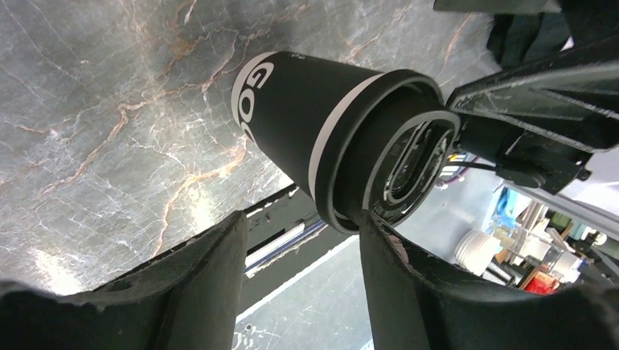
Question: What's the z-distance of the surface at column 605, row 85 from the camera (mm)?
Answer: 153 millimetres

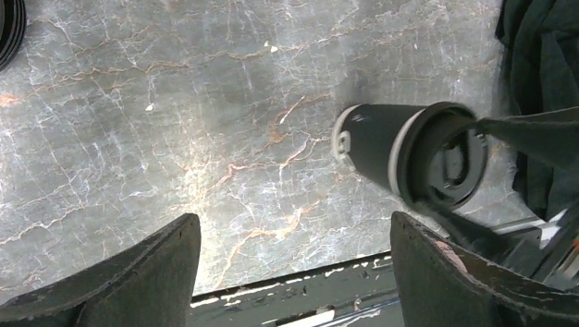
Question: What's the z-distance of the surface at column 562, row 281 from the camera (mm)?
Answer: 169 millimetres

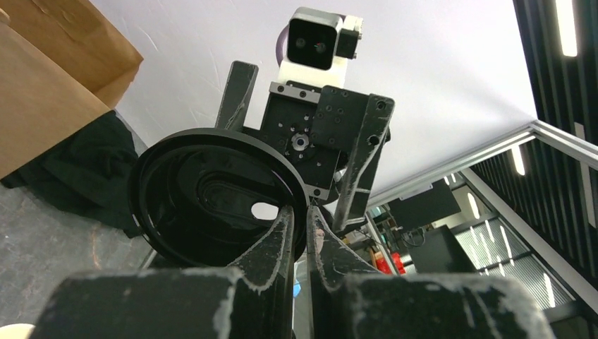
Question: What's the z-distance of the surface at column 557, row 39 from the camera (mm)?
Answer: 2187 millimetres

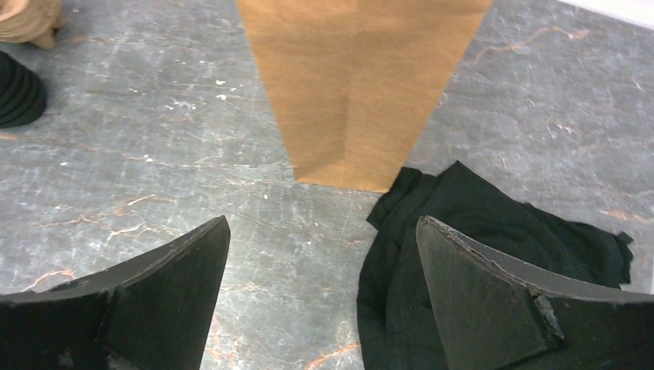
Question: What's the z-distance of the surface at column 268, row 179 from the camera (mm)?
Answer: 426 millimetres

